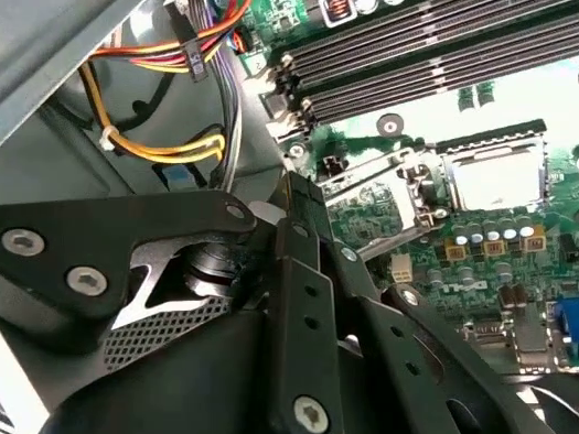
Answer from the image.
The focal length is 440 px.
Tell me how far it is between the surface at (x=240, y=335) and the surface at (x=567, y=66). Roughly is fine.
16 cm
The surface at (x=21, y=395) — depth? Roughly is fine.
6 cm
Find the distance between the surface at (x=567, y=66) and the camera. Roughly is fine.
16 cm
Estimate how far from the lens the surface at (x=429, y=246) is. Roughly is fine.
24 cm
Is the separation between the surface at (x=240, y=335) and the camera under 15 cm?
yes
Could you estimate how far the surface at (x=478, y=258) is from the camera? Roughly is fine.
24 cm
